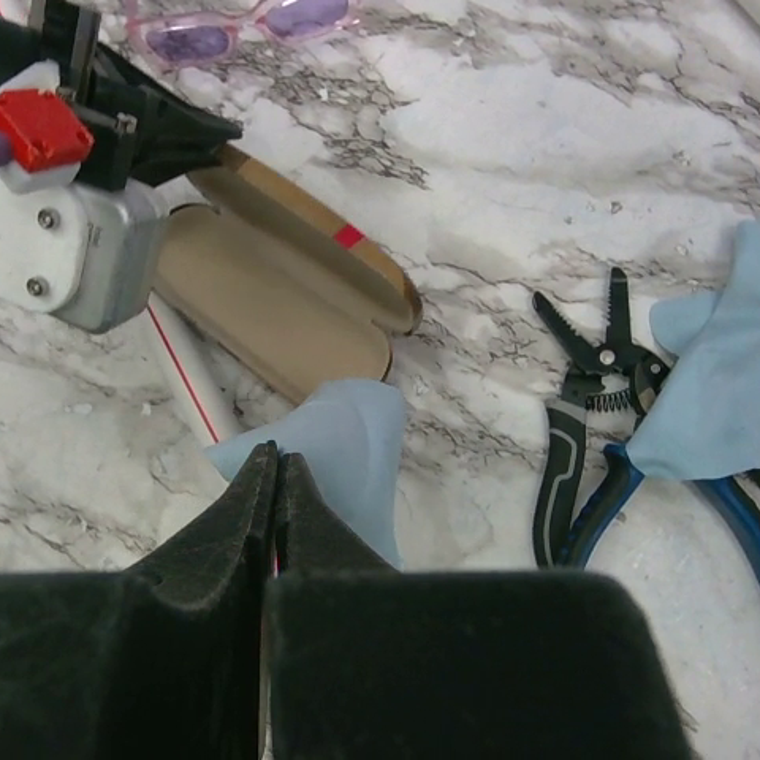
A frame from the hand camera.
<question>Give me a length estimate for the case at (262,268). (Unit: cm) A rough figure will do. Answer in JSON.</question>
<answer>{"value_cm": 15}</answer>
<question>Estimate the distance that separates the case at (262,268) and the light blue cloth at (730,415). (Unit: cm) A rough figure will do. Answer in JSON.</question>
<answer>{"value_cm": 25}</answer>
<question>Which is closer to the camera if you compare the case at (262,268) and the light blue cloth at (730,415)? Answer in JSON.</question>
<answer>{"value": "light blue cloth"}</answer>
